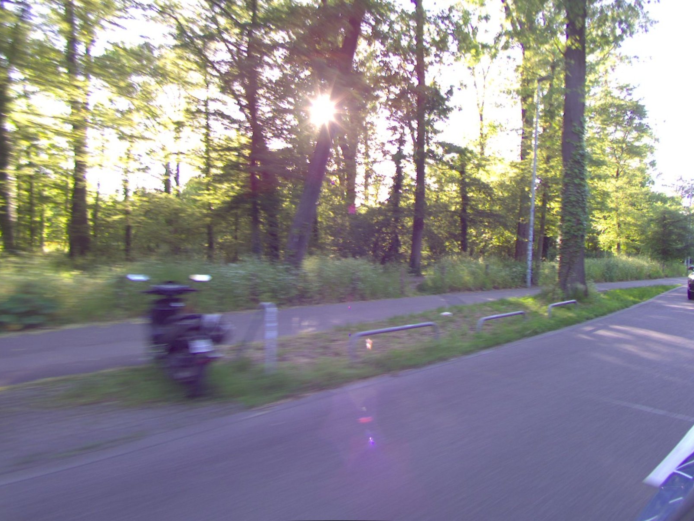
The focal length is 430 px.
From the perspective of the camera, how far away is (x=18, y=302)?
7268 millimetres

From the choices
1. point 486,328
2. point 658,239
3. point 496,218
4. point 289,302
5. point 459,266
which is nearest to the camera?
point 486,328

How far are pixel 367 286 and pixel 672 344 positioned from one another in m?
7.14

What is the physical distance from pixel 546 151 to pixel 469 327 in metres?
14.4

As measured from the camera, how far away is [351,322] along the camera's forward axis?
848 cm

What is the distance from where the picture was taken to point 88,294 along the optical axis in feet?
26.5

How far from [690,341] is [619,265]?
20287 millimetres

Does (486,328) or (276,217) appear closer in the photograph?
(486,328)

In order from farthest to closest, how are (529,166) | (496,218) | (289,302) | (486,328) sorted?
(496,218)
(529,166)
(289,302)
(486,328)

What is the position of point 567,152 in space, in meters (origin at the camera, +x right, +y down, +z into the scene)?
(6.51, -3.08, 12.78)

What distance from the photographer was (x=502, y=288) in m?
16.2

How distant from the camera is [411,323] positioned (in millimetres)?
8971

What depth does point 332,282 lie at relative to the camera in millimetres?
12059

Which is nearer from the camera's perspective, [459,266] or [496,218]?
[459,266]

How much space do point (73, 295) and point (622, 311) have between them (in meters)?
13.4

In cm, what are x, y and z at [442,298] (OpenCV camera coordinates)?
(283, 109, 1276)

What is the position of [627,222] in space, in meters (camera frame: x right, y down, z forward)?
(23.08, -3.03, 35.69)

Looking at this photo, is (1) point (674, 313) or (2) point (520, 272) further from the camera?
(2) point (520, 272)

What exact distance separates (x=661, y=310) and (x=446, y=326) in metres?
7.53

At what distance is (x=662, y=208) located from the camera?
39.2 metres

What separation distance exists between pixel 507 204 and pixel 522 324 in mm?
13126

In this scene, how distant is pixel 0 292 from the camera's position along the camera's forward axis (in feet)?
23.8

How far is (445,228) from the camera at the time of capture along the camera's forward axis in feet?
84.4
